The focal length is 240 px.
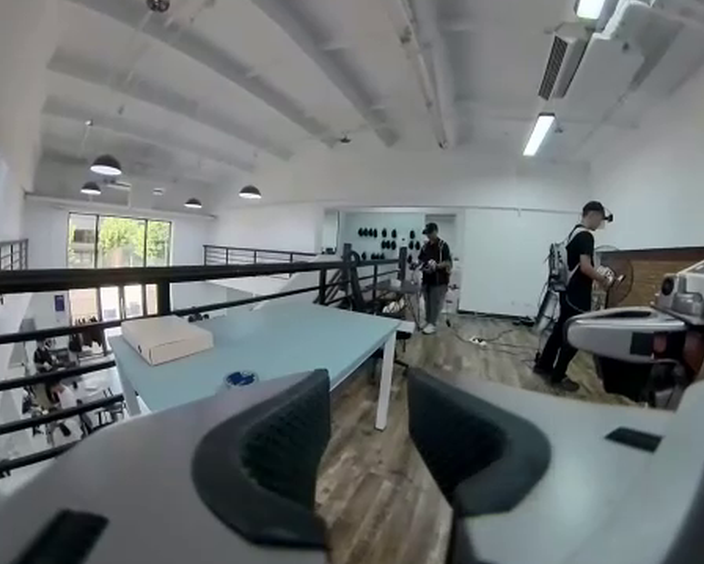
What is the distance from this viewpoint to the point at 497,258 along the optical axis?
159.57 inches

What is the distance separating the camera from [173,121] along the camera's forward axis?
3.52 metres

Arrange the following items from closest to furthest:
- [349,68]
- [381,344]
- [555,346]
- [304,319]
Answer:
[381,344]
[304,319]
[555,346]
[349,68]

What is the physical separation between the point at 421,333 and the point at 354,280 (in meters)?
1.74

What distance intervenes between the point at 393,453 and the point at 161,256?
7973 millimetres

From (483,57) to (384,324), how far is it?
3124 millimetres

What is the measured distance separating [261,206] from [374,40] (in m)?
5.22

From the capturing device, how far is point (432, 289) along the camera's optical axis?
3253 mm

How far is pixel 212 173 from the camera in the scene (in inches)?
230.65

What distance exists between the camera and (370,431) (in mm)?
1406

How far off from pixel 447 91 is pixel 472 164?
1.88 metres

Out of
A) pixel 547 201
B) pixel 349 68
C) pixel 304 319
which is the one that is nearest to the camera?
pixel 304 319

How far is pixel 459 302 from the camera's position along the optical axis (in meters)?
4.47

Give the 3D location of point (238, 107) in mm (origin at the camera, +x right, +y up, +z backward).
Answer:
(-2188, 3199, -3515)

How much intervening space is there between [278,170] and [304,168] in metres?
0.84

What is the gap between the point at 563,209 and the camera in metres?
3.32

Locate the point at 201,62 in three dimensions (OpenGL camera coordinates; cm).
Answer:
(-207.9, 286.5, -209.0)

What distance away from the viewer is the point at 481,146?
3.84 metres

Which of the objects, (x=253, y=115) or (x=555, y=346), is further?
(x=253, y=115)

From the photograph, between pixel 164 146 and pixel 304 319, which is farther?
pixel 164 146

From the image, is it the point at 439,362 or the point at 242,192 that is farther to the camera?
the point at 242,192

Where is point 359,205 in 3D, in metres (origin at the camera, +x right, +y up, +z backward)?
(0.153, 1.753, -5.185)

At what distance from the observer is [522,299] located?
3.88 metres
